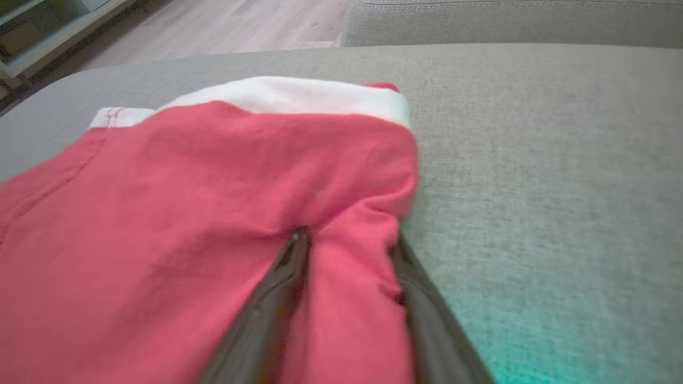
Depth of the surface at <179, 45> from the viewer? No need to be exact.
1238 mm
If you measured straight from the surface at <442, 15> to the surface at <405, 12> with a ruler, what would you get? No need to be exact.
47 mm
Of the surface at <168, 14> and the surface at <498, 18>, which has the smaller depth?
the surface at <498, 18>
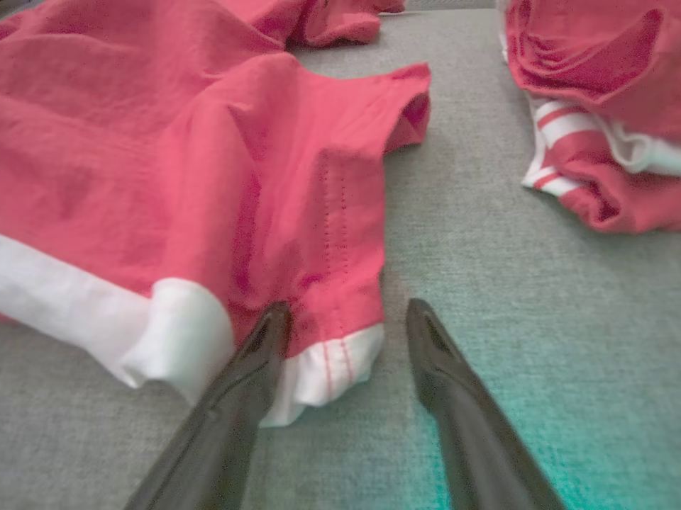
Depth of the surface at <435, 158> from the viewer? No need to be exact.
140 mm
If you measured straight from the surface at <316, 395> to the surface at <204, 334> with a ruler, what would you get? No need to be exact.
31 mm
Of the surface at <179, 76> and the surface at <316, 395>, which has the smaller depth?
the surface at <316, 395>
